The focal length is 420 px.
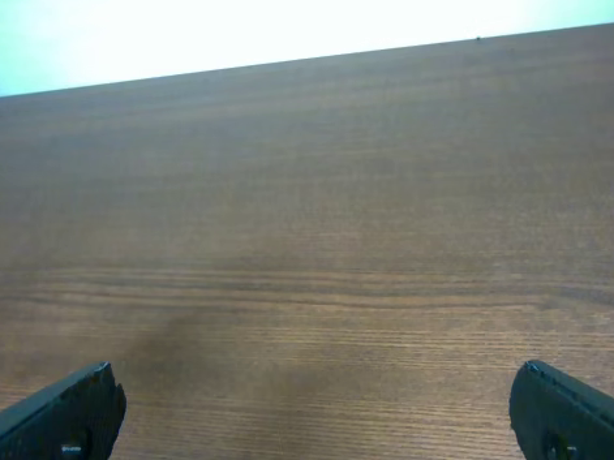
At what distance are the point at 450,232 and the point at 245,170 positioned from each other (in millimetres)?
205

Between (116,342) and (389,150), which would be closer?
(116,342)

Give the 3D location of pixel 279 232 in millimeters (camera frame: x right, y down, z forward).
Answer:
(-22, 2, 342)

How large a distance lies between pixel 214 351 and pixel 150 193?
0.20m

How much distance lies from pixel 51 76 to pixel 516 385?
0.77 m

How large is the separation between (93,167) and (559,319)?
18.29 inches

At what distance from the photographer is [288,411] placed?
0.24 metres

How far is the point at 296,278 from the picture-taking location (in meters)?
0.30

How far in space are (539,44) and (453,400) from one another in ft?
1.52

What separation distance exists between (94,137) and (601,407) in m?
0.57

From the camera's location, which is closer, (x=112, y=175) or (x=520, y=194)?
(x=520, y=194)

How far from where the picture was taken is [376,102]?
0.47 metres

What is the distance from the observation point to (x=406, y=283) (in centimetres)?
28.5

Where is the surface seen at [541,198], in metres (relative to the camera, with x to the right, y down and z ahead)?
(0.179, -0.024, 0.318)

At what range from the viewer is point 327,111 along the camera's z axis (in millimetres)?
471

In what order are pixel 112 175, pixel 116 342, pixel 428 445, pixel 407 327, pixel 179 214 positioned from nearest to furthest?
pixel 428 445
pixel 407 327
pixel 116 342
pixel 179 214
pixel 112 175

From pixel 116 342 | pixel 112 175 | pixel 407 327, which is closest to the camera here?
pixel 407 327

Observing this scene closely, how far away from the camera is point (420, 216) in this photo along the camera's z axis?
1.075 ft

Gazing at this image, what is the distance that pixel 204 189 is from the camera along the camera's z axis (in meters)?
0.41

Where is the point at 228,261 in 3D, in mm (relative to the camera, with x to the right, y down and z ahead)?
(-60, 24, 329)

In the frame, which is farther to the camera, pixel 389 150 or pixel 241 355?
pixel 389 150

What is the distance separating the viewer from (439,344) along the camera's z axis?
9.76 inches

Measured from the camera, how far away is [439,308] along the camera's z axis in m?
0.27
